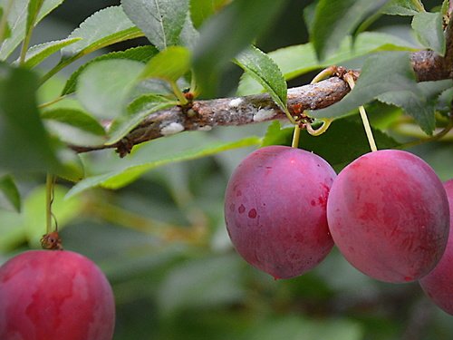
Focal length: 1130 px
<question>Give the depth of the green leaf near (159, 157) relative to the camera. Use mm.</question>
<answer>Approx. 357 millimetres.</answer>
